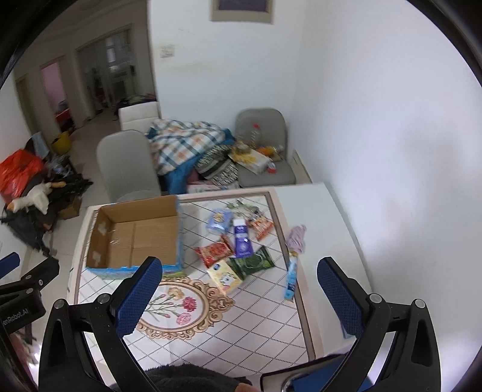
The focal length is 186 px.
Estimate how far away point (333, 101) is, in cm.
71.1
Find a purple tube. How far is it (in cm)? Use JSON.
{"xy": [242, 238], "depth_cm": 61.6}
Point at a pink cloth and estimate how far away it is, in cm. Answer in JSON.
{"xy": [297, 238], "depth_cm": 63.5}
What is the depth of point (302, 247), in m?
0.613
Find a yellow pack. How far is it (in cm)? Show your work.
Position in the image: (224, 275)
Edges: (214, 284), (233, 269)
Span in the image = √((233 - 214)² + (284 - 269)²) = 24 px
Real span ≈ 6.7 cm
Depth = focal length · real span / span in the image = 186 · 6.7 / 24 = 51.9 cm
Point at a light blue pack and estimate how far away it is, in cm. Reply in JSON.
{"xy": [219, 221], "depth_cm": 64.7}
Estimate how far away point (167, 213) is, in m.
0.653
